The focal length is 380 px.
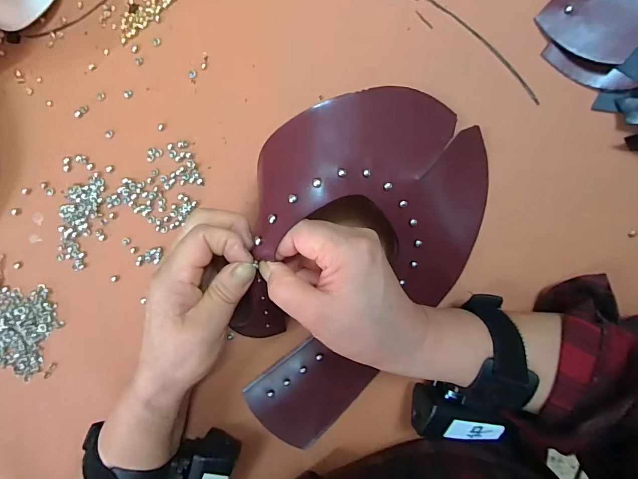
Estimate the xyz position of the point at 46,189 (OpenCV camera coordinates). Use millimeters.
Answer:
(-219, -41, 307)

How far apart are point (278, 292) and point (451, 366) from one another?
11.3 cm

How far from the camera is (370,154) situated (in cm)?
24.5

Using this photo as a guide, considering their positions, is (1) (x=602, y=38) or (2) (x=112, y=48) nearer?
(1) (x=602, y=38)

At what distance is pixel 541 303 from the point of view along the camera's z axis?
0.942 ft

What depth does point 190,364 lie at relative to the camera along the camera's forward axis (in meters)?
0.235

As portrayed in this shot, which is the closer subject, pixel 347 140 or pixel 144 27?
pixel 347 140

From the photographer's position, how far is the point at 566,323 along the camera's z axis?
0.242 metres

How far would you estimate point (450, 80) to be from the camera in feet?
0.922

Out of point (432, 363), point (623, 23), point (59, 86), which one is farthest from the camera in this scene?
point (59, 86)

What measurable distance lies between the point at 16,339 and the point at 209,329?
0.201 meters

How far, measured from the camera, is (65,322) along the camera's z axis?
1.027ft

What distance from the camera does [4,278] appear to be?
1.024ft

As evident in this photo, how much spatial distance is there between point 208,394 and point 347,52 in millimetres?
293

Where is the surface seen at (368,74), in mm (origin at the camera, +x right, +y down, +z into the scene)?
(37, -123, 284)

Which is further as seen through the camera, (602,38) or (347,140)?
(602,38)

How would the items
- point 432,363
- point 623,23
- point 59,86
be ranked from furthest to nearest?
point 59,86 → point 623,23 → point 432,363

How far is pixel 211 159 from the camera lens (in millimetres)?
301

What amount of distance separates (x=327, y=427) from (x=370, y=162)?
210 mm

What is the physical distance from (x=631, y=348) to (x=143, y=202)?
1.151ft

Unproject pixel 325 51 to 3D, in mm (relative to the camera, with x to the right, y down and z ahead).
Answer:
(5, -142, 287)

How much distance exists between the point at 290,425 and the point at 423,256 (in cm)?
16.9

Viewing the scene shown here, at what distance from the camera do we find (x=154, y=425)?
0.832ft
